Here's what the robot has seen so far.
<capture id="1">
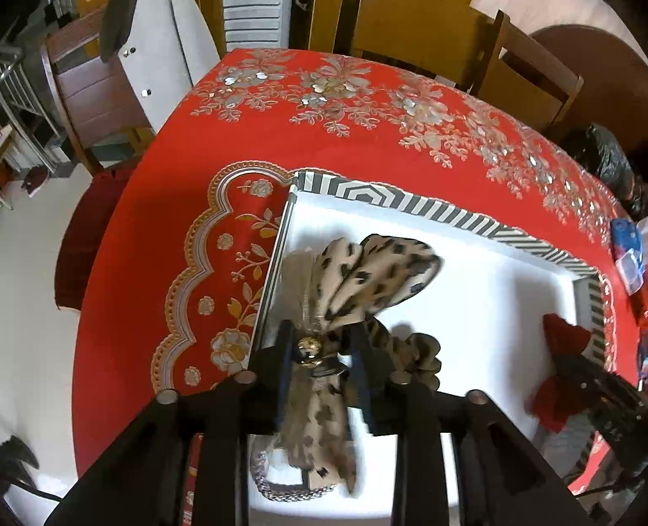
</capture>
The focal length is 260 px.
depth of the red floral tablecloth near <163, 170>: 17.9 cm
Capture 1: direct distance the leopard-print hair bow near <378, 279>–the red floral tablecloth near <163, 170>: 19.3 cm
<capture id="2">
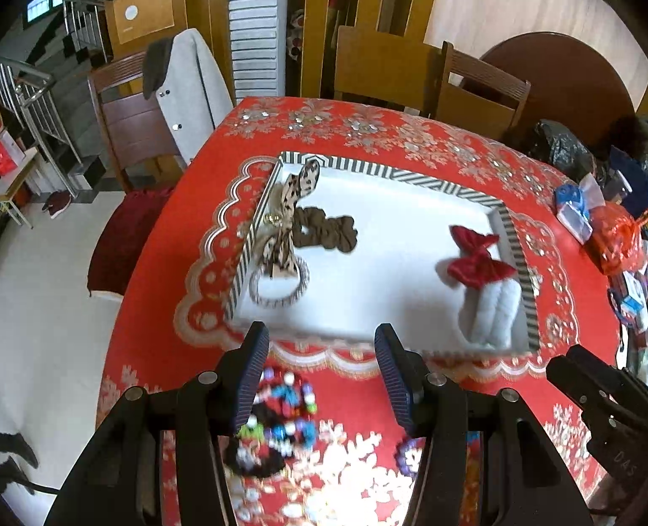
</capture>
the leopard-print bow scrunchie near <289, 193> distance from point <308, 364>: 17.9 cm
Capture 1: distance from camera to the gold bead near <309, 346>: 10.9 cm
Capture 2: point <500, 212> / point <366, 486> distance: 38.3 cm
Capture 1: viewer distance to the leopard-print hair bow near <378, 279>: 10.9 cm
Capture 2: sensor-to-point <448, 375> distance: 22.3 cm
